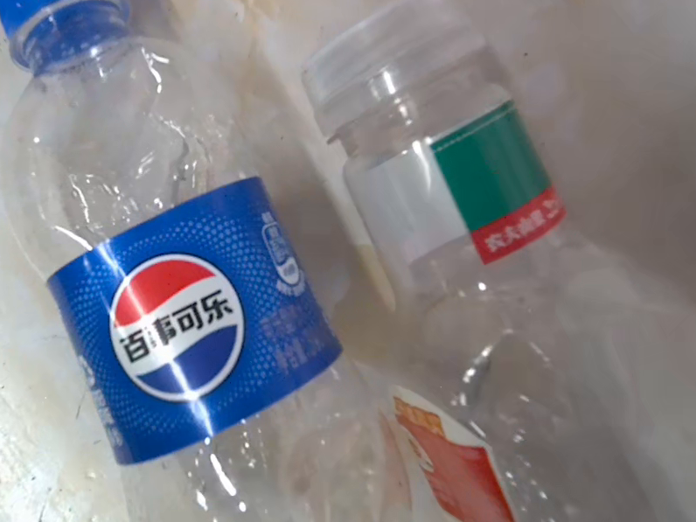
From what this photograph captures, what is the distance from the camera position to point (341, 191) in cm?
17.8

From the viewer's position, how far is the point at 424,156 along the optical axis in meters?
0.13

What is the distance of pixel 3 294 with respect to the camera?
0.15 metres

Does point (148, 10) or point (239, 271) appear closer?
point (239, 271)

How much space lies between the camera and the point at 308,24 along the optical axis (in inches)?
6.83

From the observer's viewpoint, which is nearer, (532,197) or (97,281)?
(97,281)

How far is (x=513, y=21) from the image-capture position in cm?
19.2

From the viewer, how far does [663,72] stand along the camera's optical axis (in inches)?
8.12

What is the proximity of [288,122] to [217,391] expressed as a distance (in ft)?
0.29

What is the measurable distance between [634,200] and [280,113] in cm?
11.0

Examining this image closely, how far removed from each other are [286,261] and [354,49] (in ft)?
0.15

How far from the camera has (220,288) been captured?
0.371 ft

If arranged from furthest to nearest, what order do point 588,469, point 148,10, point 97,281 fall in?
point 148,10 > point 588,469 > point 97,281

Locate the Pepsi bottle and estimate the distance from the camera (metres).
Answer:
(190,316), 0.111 metres

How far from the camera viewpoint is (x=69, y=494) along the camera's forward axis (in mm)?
157

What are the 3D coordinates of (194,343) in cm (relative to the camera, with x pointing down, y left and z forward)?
(1.5, 3.0, 11.0)

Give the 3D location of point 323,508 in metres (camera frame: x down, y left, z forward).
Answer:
(0.045, 0.006, 0.119)

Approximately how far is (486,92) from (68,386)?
129mm
